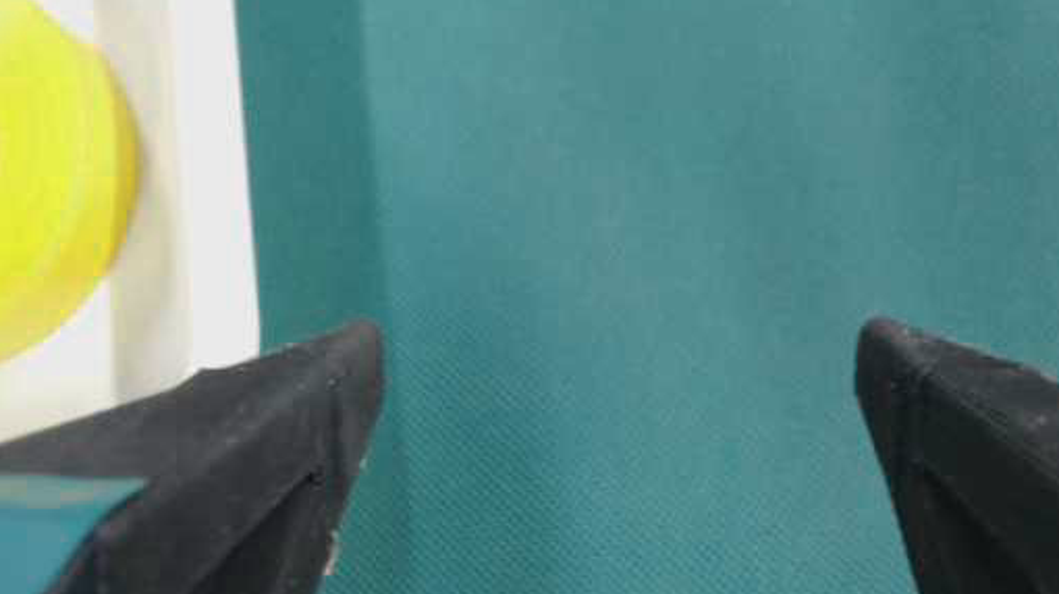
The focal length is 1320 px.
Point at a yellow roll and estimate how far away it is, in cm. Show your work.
Pixel: (30, 167)
Edges: (35, 3), (35, 345)
Apparent span = 345 - 3 = 342 px
Real span ≈ 6.4 cm
Depth = focal length · real span / apparent span = 1320 · 6.4 / 342 = 24.7 cm
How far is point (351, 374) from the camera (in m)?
0.155
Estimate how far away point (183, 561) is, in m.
0.111
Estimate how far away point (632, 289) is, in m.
0.244
